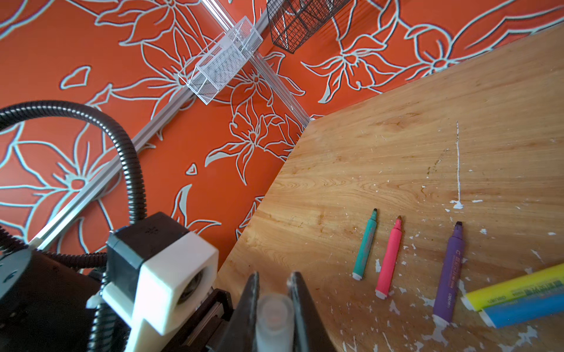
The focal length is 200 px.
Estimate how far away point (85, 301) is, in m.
0.14
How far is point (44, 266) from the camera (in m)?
0.12
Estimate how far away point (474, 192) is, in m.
0.28
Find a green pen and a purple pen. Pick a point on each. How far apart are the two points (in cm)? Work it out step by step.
Green pen: pixel (366, 245), depth ≈ 33.2 cm
Purple pen: pixel (450, 274), depth ≈ 23.3 cm
Offset across the image ≈ 5.3 cm
Depth offset = 33.2 - 23.3 = 9.9 cm
Straight-line distance = √(offset across the image² + depth offset²) = √(5.3² + 9.9²) = 11.2 cm
